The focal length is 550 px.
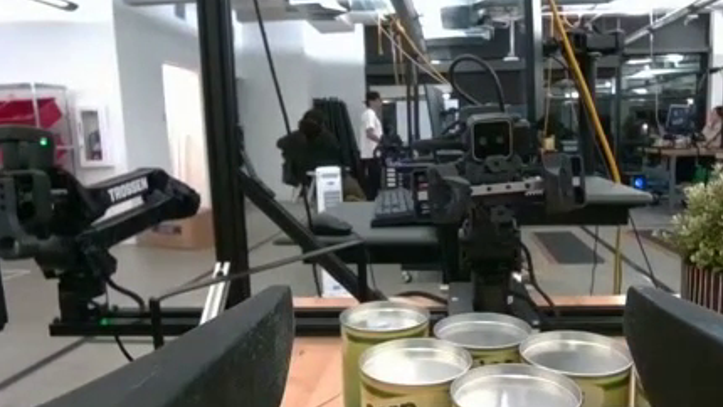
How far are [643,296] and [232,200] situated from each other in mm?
708

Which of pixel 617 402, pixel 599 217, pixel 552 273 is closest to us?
pixel 617 402

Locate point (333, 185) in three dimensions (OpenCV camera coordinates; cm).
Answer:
(-17.4, -11.7, 368.9)

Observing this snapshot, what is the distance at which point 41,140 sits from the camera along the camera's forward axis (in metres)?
0.769

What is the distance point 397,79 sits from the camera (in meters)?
4.574

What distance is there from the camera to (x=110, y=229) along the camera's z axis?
0.849 meters

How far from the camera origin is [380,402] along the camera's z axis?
30.5cm

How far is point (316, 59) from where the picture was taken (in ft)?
16.017

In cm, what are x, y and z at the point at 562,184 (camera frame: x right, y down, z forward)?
(20.7, -2.0, 53.9)

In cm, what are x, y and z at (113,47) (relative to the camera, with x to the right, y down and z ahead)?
(-212.8, -134.6, 494.3)

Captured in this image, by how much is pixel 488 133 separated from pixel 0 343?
3.470m

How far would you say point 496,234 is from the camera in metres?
0.688

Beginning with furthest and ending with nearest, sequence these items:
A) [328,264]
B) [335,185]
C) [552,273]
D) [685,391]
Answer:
[335,185] → [552,273] → [328,264] → [685,391]

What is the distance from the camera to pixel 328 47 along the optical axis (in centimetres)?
486.5

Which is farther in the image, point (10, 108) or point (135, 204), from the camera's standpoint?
point (10, 108)

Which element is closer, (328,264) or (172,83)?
(328,264)

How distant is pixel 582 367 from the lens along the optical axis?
30.2 centimetres

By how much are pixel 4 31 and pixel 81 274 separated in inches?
191.73

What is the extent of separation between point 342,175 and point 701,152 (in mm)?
2891

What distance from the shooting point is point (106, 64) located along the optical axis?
4.949m

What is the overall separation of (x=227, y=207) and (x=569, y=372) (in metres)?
0.565

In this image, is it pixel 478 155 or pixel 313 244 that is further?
pixel 313 244

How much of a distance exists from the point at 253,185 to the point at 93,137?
4782 millimetres
